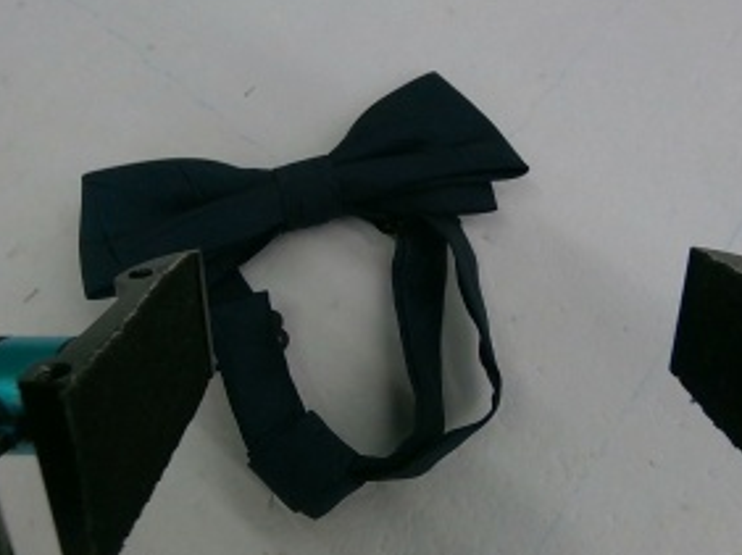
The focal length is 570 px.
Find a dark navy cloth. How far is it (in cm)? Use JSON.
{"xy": [417, 159], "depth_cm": 15.8}
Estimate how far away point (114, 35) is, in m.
0.191
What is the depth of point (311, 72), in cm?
18.8
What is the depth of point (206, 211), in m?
0.152
